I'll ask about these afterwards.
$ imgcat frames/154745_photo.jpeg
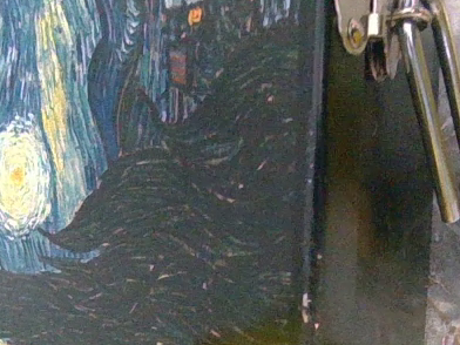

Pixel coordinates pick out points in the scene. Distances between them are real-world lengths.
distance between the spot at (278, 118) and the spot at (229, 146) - 1 cm.
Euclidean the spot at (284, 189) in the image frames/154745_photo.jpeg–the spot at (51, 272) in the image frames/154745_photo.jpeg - 7 cm.
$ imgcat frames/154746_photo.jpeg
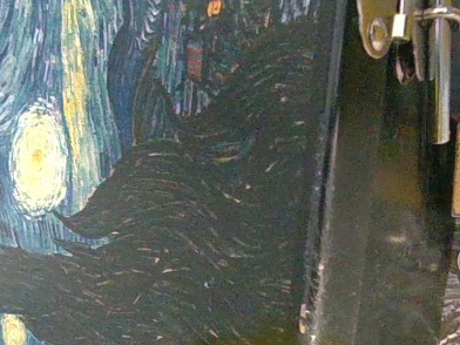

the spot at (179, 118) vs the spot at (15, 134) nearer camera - The spot at (179, 118).
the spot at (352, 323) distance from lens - 8 cm.
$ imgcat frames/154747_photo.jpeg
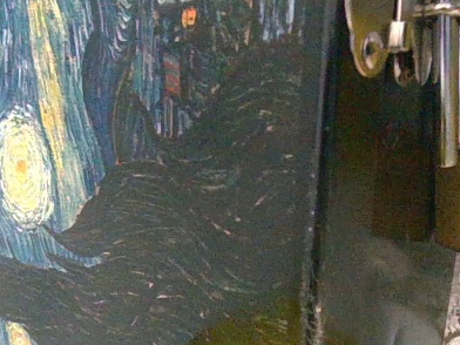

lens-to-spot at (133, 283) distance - 10 cm.
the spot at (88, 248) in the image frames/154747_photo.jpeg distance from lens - 11 cm.
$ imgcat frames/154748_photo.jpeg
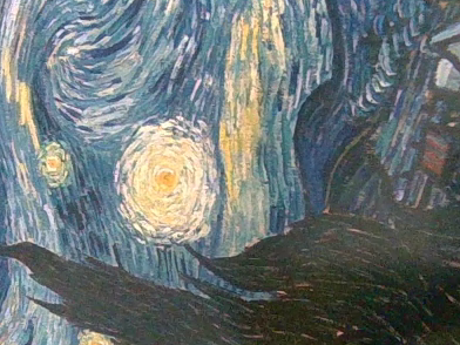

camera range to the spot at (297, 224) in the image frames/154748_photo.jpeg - 10 cm.
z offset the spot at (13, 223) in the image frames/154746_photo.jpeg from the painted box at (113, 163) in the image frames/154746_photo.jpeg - 3 cm.
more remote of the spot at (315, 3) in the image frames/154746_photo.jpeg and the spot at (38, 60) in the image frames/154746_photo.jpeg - The spot at (38, 60) in the image frames/154746_photo.jpeg.
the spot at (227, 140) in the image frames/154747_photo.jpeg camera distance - 8 cm.
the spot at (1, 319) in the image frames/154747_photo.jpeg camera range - 15 cm.
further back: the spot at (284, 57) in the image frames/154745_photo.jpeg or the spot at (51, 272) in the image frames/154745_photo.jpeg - The spot at (51, 272) in the image frames/154745_photo.jpeg.
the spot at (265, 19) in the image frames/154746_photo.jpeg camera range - 8 cm.
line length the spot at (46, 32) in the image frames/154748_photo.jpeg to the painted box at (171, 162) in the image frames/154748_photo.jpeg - 6 cm.
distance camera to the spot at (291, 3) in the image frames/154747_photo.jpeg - 6 cm.
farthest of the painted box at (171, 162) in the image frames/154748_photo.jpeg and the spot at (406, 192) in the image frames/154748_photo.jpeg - The painted box at (171, 162) in the image frames/154748_photo.jpeg.
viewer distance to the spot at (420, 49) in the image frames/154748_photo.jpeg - 9 cm.
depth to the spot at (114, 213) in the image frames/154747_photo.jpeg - 10 cm.
